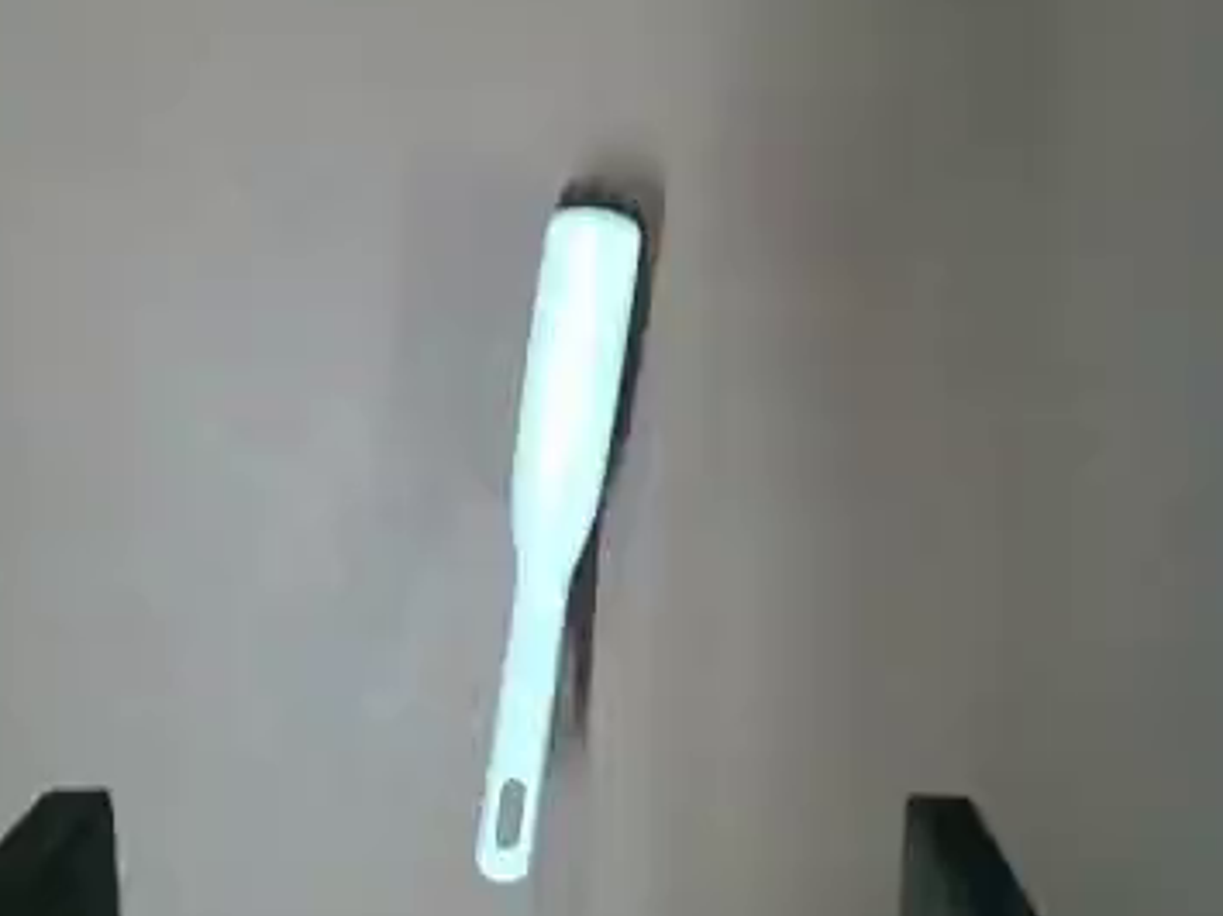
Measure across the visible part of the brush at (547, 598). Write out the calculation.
Actual size ~ 30.0 cm
Edge pixels: (507, 884), (608, 178)
Size in pixels = sqrt((608 - 507)**2 + (884 - 178)**2) = 713 px
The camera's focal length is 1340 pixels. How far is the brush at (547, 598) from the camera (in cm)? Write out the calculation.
Distance from the camera = focal length * actual size / size in pixels = 1340 * 30.0 / 713 = 56.4 cm
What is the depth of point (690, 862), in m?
0.629
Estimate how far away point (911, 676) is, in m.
0.615
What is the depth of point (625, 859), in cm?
63.0
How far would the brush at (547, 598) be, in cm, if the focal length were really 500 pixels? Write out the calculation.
Distance from the camera = focal length * actual size / size in pixels = 500 * 30.0 / 713 = 21.0 cm
